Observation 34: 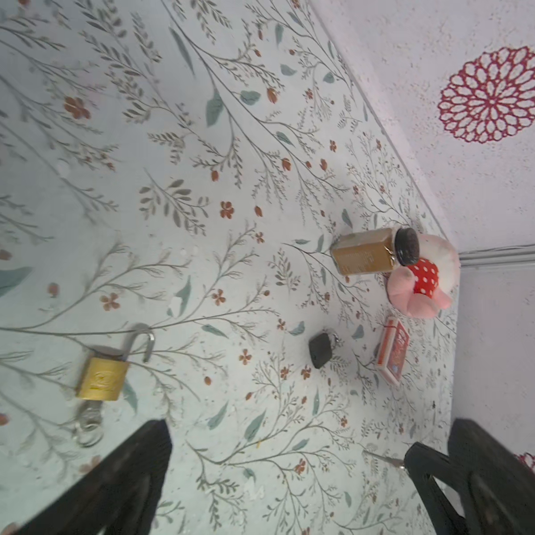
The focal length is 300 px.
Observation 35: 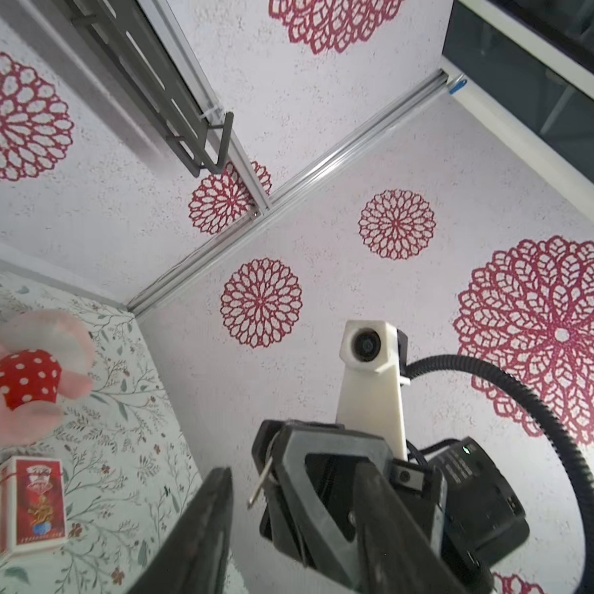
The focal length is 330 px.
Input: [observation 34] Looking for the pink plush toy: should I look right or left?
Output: right
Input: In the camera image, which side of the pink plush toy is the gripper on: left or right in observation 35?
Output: right
